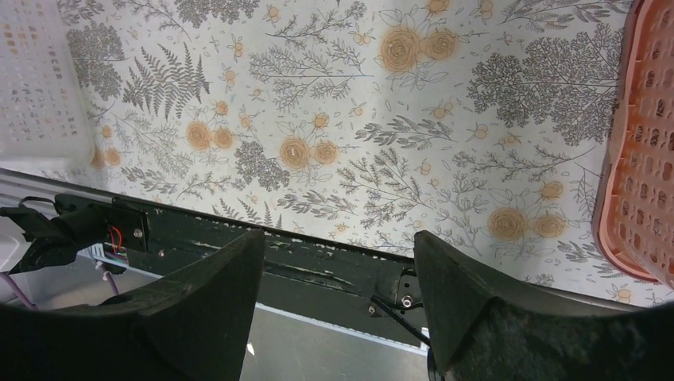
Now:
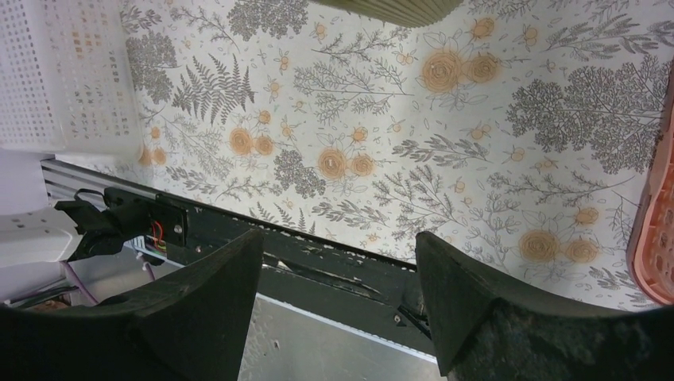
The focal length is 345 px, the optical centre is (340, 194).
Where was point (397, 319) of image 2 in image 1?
[372, 310]
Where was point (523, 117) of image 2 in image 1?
[484, 92]
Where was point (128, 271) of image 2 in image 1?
[88, 282]
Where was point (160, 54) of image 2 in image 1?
[105, 46]
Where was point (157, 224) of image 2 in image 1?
[115, 229]
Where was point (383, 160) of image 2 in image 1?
[346, 146]
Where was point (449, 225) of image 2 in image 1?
[417, 208]
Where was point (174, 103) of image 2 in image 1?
[124, 99]
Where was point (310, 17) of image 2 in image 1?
[262, 0]
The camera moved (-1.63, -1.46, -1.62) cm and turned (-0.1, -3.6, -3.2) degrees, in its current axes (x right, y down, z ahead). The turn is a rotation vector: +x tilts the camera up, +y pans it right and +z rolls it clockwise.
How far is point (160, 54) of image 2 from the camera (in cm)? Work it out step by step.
In image 1: (105, 46)
Lens distortion: small
With the camera's turn undone = (105, 46) rotated by (0.1, 3.6, 3.2) degrees = (143, 39)
Shift in x = 143 - 160 = -17 px
Pixels from centre = 143 - 340 = -197 px
Depth = (focal length × move right - pixels from centre × move ahead) / shift = (345 × (-1.63) - (-197) × (-1.62)) / (-17) = (-562.35 - 319.14) / (-17) = -881.49 / (-17) = 51.9 cm
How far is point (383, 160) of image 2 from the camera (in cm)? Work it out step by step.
In image 1: (346, 146)
Lens distortion: small
With the camera's turn undone = (346, 146) rotated by (0.1, 3.6, 3.2) degrees = (370, 146)
Shift in y = 146 - 160 = -14 px
Pixels from centre = 146 - 194 = -48 px
Depth = (focal length × move down - pixels from centre × move ahead) / shift = (345 × (-1.46) - (-48) × (-1.62)) / (-14) = (-503.7 - 77.76) / (-14) = -581.46 / (-14) = 41.5 cm
